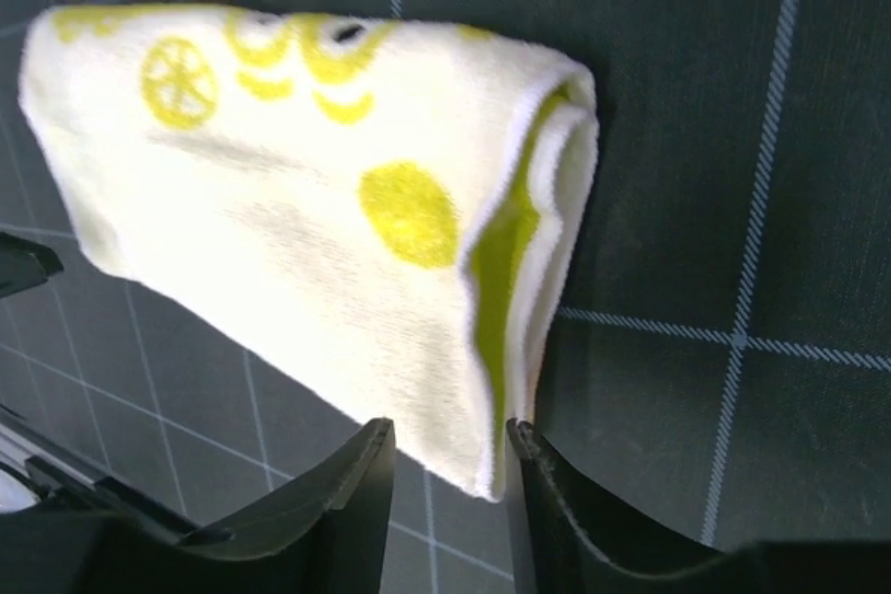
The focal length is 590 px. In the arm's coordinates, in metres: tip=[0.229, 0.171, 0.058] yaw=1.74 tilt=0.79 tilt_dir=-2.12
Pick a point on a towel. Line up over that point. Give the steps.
Towel: at (356, 192)
Spot straight below the gripper: (513, 390)
Offset right in the picture ≈ -0.054 m
Offset up in the picture ≈ 0.053 m
Picture right, in the arm's axes = (cos(yaw), sin(yaw)) = (cos(1.74), sin(1.74)) = (-0.168, 0.986)
Picture up, in the arm's axes = (-sin(yaw), cos(yaw)) = (-0.986, -0.168)
Move = offset right × picture right + offset up × picture up = -0.054 × (-0.168, 0.986) + 0.053 × (-0.986, -0.168) = (-0.043, -0.062) m
Target = tip + move = (0.229, 0.171) + (-0.043, -0.062) = (0.186, 0.109) m
Length of the move = √((-0.043)² + (-0.062)²) = 0.075 m
Lined up before moving (within 0.02 m)? 0.075 ≥ 0.02, so no
